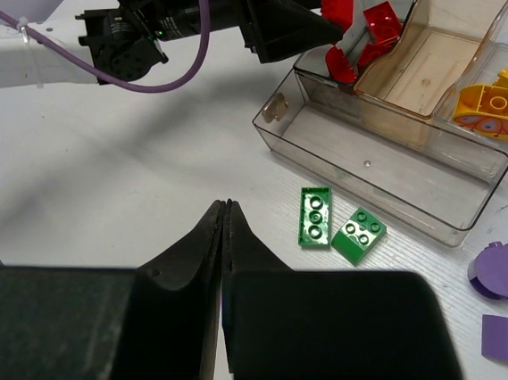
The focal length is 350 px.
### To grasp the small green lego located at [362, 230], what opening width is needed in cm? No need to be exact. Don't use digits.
three centimetres

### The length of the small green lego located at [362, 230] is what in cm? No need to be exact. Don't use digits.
five centimetres

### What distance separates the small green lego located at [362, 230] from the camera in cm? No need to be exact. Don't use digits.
thirty-four centimetres

